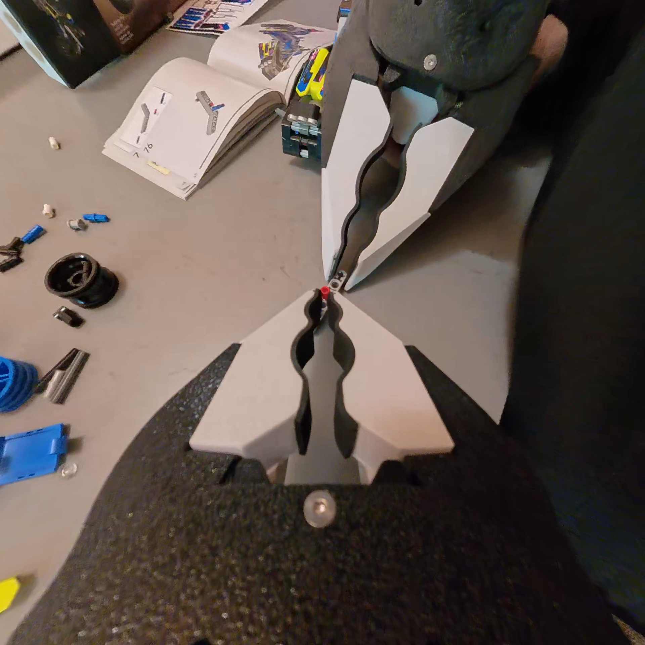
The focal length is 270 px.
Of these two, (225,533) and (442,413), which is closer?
(225,533)

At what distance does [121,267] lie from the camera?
0.193 meters

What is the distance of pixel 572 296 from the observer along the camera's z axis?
0.423 ft

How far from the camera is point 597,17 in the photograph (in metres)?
0.159

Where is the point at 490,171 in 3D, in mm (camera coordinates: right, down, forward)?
(134, -121, 216)

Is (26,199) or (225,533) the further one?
(26,199)

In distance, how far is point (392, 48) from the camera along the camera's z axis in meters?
0.122

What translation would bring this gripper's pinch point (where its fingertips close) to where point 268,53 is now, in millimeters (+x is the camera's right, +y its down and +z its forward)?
(-51, -239, 102)

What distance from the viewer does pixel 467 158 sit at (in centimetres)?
13.4

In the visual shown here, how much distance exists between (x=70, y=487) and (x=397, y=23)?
275mm

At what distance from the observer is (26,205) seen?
8.59 inches

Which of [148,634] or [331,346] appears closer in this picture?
[148,634]

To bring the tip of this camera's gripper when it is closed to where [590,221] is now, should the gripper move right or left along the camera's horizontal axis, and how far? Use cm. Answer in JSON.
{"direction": "right", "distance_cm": 12.5}

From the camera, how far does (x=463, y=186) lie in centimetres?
21.0

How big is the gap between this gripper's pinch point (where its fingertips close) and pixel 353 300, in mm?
32

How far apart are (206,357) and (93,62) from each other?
344mm

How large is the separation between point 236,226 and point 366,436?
7.32 inches

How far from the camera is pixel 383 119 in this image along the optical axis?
0.135m

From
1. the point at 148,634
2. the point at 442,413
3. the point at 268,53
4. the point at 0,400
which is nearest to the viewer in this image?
the point at 148,634

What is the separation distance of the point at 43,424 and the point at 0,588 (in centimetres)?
7.1

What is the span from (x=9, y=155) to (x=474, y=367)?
16.36 inches

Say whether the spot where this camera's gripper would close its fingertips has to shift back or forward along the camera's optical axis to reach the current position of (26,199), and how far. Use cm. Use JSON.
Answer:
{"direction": "forward", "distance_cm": 6.8}

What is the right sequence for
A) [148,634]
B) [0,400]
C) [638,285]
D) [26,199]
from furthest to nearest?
[26,199] → [0,400] → [638,285] → [148,634]

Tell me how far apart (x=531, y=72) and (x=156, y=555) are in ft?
0.675

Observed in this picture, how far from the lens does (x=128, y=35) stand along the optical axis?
0.950ft

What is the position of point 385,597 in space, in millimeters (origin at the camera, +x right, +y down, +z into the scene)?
(9, 41, 40)

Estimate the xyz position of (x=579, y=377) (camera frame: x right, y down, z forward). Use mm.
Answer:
(116, 25, 123)
